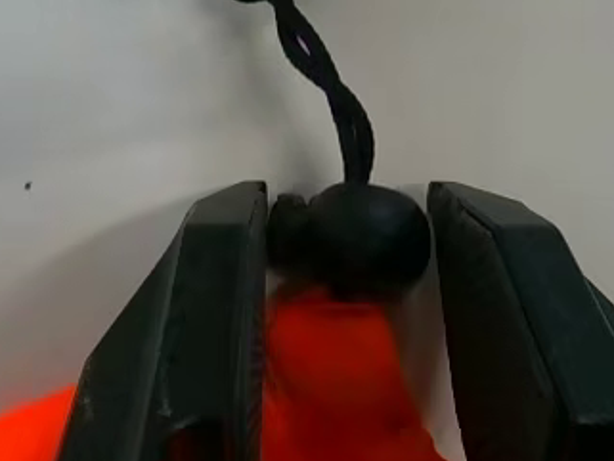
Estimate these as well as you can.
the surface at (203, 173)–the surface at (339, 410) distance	3.5 cm
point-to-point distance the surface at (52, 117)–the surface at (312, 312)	4.5 cm
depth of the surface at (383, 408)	9.8 cm
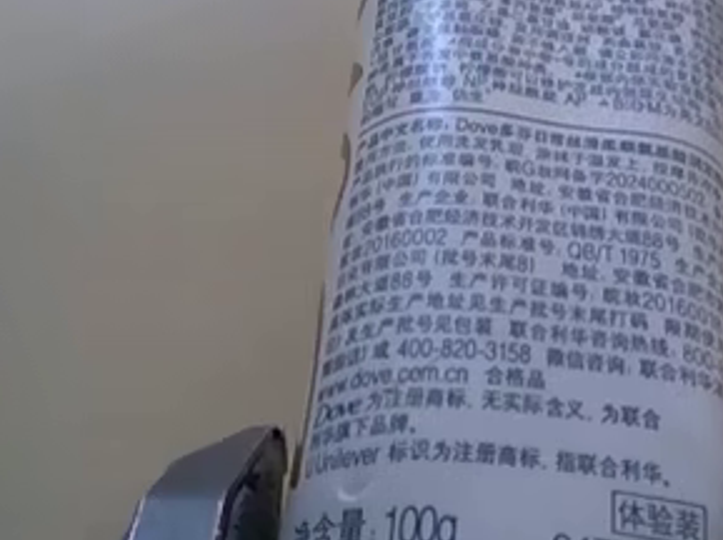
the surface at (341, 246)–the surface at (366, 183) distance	0.6 cm
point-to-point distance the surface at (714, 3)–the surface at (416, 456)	6.3 cm
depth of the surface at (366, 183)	9.6 cm
